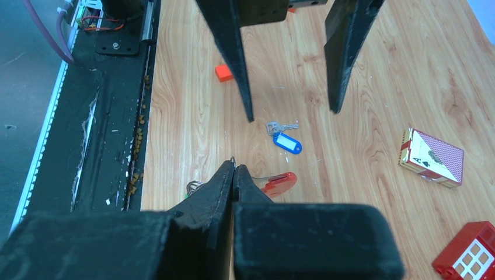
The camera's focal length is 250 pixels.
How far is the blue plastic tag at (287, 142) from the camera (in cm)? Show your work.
True size ~ 4.7 cm
Opposite edges: (275, 136), (301, 150)
Apparent size = sqrt((301 - 275)**2 + (150 - 136)**2) = 30 px
Depth = focal length * true size / apparent size = 250 * 4.7 / 30 = 39.2 cm
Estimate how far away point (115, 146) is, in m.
0.36
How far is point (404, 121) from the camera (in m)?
0.44
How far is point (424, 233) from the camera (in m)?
0.37
